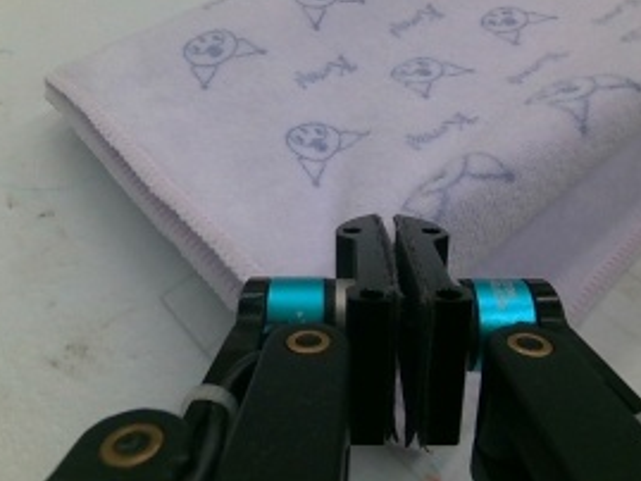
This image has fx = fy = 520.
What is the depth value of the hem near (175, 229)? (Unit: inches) around 5.9 in
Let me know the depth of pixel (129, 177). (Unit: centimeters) around 16.7 cm
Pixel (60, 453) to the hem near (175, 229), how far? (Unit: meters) around 0.065 m
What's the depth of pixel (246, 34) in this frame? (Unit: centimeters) around 21.6 cm
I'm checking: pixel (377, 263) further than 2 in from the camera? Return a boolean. true
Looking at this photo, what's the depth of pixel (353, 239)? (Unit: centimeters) around 10.4 cm
